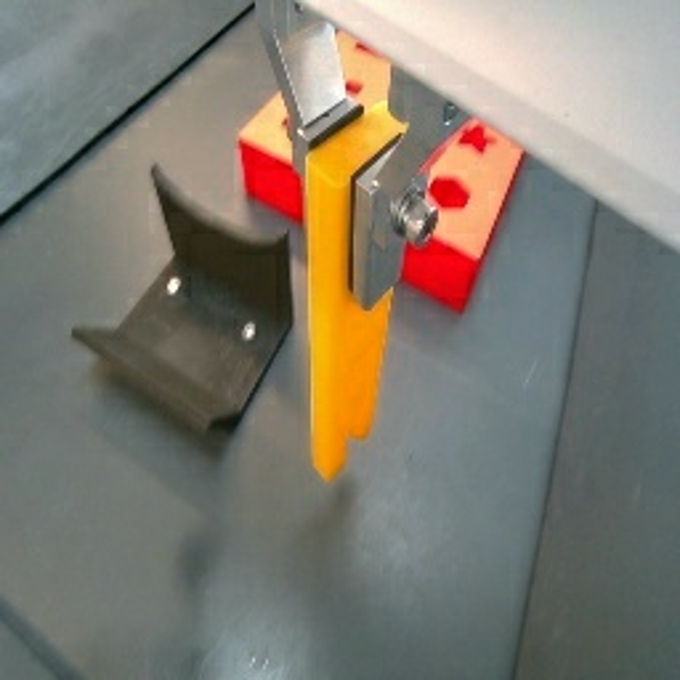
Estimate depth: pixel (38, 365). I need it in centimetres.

31.9 centimetres

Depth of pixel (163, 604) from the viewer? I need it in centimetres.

24.5 centimetres

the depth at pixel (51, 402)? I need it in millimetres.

305 millimetres

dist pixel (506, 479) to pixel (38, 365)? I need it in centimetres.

35.5 centimetres

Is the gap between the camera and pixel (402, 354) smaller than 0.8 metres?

Yep

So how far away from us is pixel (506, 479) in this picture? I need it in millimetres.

285 millimetres

